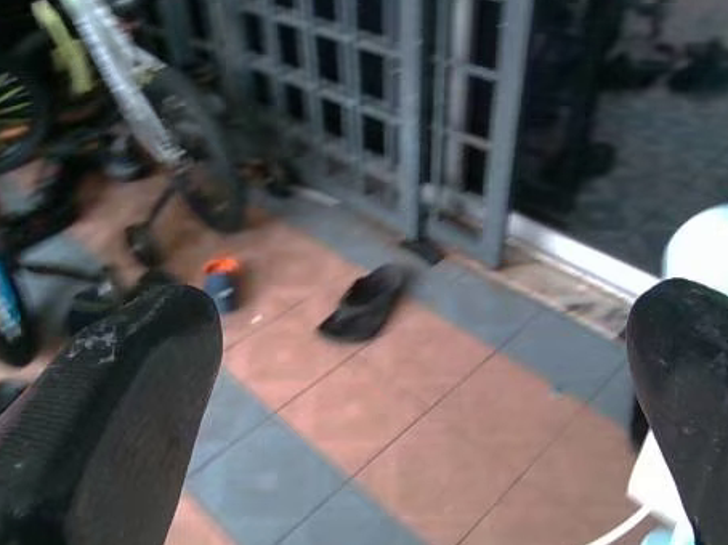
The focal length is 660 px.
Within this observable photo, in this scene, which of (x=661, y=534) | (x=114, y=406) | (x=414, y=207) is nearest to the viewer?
(x=114, y=406)

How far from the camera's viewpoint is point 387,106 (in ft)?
4.382

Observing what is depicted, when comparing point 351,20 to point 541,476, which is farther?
point 351,20

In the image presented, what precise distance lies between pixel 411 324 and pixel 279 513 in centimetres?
44.3

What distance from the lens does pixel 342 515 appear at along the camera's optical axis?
3.171 feet

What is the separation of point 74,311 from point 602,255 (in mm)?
1038

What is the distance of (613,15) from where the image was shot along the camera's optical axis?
3.457 feet

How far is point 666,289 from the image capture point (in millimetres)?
94

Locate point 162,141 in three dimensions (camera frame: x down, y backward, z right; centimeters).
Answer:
(-28.0, -140.0, -43.0)

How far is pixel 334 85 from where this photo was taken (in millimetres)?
1417

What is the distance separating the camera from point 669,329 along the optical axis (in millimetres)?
87

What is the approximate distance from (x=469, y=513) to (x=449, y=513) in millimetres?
29

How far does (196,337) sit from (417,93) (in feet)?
3.935

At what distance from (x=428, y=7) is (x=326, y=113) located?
0.414m

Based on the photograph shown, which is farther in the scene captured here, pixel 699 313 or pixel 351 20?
pixel 351 20

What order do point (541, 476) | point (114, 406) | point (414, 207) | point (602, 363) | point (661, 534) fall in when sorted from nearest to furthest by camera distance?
point (114, 406)
point (661, 534)
point (541, 476)
point (602, 363)
point (414, 207)

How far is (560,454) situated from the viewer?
1.020 metres

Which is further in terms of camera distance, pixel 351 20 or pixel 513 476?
pixel 351 20

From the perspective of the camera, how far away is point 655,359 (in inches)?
3.54

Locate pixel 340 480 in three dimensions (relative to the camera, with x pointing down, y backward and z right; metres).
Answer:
(0.326, -1.009, -0.036)

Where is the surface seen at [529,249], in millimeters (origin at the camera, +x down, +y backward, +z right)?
(-50, -1385, 358)

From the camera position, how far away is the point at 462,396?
3.662ft

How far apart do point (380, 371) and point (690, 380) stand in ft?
3.622
